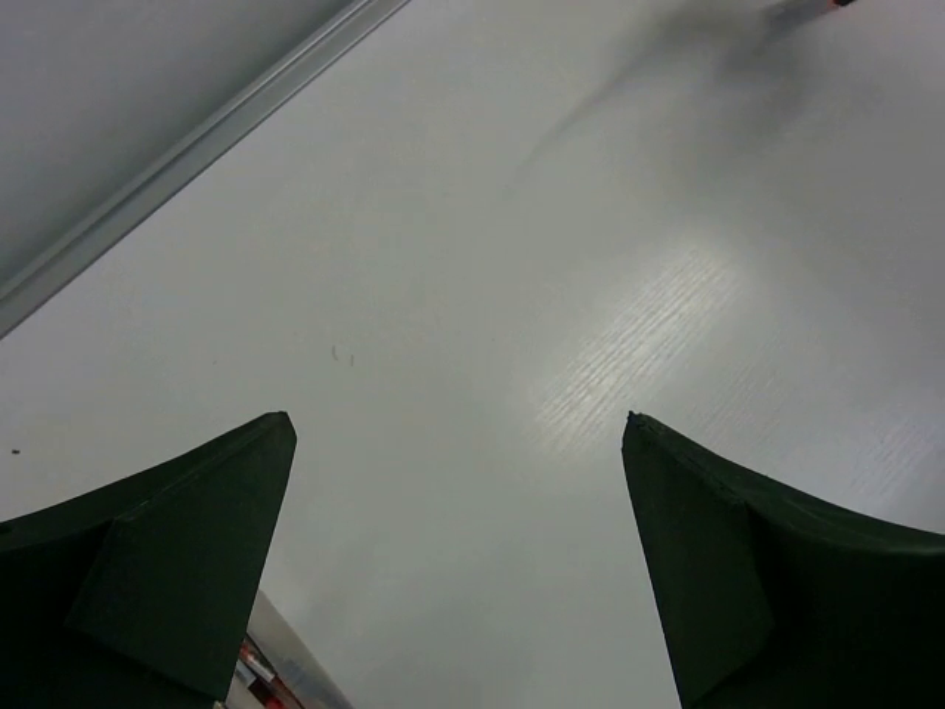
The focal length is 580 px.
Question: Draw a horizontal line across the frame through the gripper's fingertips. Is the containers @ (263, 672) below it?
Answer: Yes.

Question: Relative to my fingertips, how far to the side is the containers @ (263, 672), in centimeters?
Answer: Left by 14.9 cm.

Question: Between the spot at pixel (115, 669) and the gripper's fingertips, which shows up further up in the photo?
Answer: The gripper's fingertips.

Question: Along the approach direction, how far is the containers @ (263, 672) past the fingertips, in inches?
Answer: Approximately 0.4 in.

